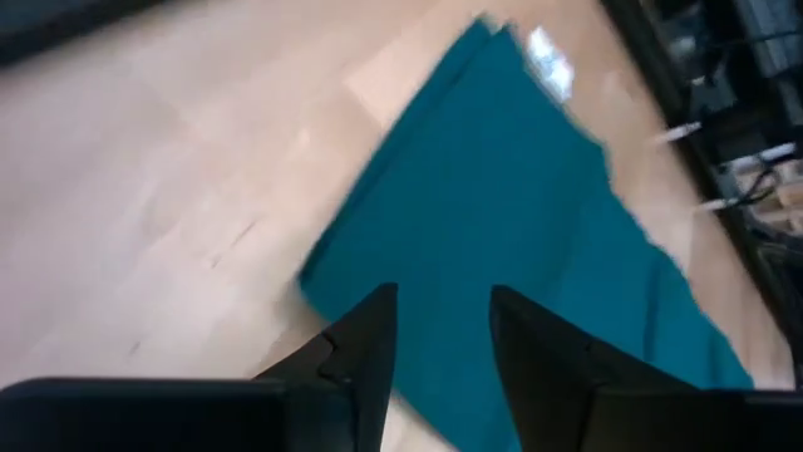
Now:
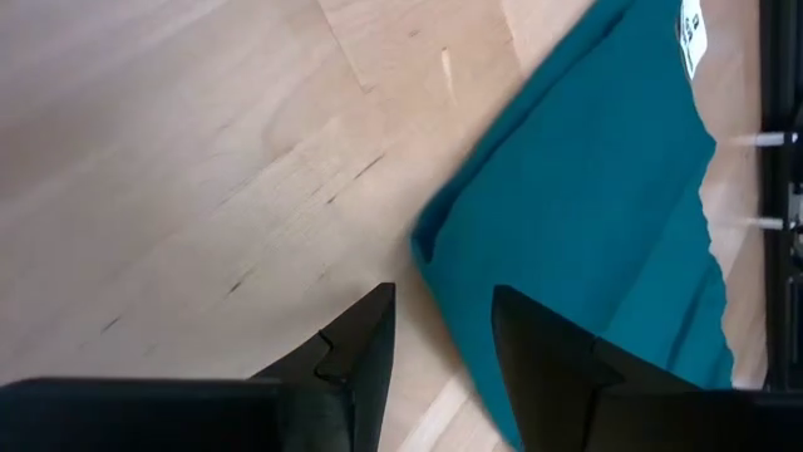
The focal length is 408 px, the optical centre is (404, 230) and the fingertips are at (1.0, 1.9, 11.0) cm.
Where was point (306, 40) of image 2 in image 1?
[171, 142]
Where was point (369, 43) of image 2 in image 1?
[227, 135]
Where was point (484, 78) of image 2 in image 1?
[345, 142]
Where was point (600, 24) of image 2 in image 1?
[448, 78]
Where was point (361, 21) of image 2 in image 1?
[217, 121]
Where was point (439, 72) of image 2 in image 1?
[299, 145]
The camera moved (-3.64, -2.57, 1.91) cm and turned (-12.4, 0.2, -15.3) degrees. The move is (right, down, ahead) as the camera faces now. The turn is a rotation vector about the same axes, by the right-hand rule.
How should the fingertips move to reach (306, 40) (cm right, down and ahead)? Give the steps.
Match in image 1: (171, 142)
Lens distortion: small
With the camera's turn undone = (171, 142) rotated by (12.4, -0.2, 15.3) degrees = (194, -23)
Shift in x = 194 - 306 = -112 px
Pixels from centre = 194 - 404 = -210 px
Depth = (focal length * move right - pixels from centre * move ahead) / shift = (408 * (-3.64) - (-210) * 1.91) / (-112) = (-1485.12 - (-401.1)) / (-112) = -1084.02 / (-112) = 9.7 cm
Right of the camera = (x - centre x) * depth / focal length = (306 - 404) * 9.7 / 408 = -2.3 cm
Down from the camera = (y - centre y) * depth / focal length = (40 - 230) * 9.7 / 408 = -4.5 cm
From the fingertips = (right, down, depth) - fingertips = (-2.3, -4.5, 9.7) - (1.0, 1.9, 11.0) = (-3.3, -6.4, -1.3) cm
Between the fingers? no
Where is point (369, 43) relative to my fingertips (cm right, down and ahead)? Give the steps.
Match in image 1: (227, 135)
Lens distortion: small
With the camera's turn undone = (227, 135) rotated by (12.4, -0.2, 15.3) degrees = (256, -14)
Shift in x = 256 - 369 = -113 px
Pixels from centre = 256 - 404 = -148 px
Depth = (focal length * move right - pixels from centre * move ahead) / shift = (408 * (-3.64) - (-148) * 1.91) / (-113) = (-1485.12 - (-282.68)) / (-113) = -1202.44 / (-113) = 10.6 cm
Right of the camera = (x - centre x) * depth / focal length = (369 - 404) * 10.6 / 408 = -0.9 cm
Down from the camera = (y - centre y) * depth / focal length = (43 - 230) * 10.6 / 408 = -4.9 cm
From the fingertips = (right, down, depth) - fingertips = (-0.9, -4.9, 10.6) - (1.0, 1.9, 11.0) = (-1.9, -6.8, -0.4) cm
Between the fingers? no
